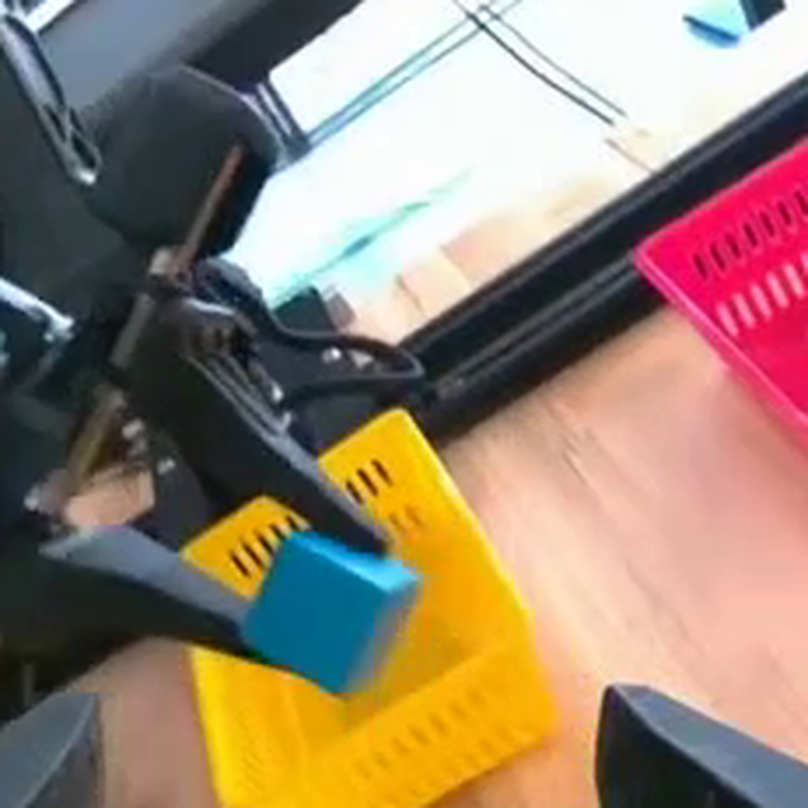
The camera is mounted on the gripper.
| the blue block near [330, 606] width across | 3.4 centimeters |
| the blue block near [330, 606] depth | 26.9 centimeters |
